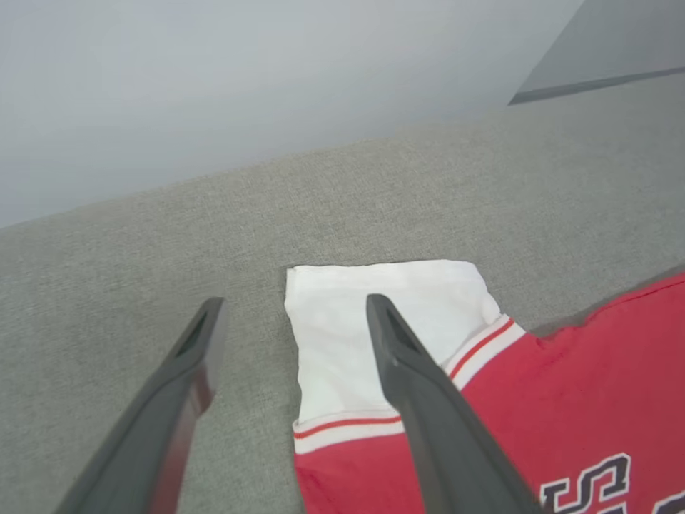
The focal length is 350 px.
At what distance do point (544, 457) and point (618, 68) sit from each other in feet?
3.029

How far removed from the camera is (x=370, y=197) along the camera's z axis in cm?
30.3

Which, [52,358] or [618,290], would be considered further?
[618,290]

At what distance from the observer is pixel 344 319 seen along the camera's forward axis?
23.6cm

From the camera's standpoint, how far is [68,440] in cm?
18.8

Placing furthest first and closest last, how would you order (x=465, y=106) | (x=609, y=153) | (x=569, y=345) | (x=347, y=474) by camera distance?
1. (x=465, y=106)
2. (x=609, y=153)
3. (x=569, y=345)
4. (x=347, y=474)

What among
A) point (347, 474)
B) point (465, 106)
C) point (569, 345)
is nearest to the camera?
point (347, 474)

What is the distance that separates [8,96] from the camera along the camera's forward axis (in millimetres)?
308

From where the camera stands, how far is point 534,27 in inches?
20.32

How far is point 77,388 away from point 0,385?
0.054 m

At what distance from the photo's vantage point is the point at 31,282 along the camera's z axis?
228 millimetres

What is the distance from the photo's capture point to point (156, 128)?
0.414m

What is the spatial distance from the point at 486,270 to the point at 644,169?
231 millimetres

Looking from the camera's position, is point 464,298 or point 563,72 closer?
point 464,298

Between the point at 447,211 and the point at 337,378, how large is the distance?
0.170 metres

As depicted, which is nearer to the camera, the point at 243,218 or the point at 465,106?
the point at 243,218

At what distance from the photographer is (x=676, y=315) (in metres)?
0.290

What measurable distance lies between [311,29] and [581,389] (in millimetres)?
418

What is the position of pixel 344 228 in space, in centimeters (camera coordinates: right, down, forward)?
(0.2, -2.3, 28.3)

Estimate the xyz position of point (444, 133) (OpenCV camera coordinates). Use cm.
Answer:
(9.8, -11.8, 35.2)

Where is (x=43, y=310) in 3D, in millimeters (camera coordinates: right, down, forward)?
(-211, 38, 219)

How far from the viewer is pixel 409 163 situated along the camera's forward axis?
1.078ft

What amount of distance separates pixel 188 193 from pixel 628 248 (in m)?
0.378
